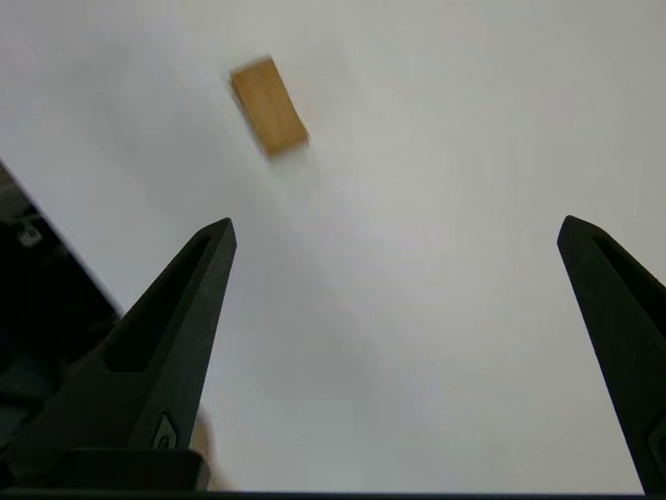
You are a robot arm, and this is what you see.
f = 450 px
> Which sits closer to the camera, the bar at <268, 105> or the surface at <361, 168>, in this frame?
the bar at <268, 105>
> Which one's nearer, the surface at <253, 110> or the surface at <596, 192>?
the surface at <253, 110>
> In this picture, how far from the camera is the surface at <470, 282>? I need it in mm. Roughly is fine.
approx. 403 mm
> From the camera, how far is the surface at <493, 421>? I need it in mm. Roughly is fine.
approx. 421 mm
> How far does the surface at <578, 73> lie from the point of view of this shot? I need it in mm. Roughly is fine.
approx. 388 mm
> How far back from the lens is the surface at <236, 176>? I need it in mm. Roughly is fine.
approx. 375 mm
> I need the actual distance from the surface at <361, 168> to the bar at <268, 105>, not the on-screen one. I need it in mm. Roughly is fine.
approx. 98 mm
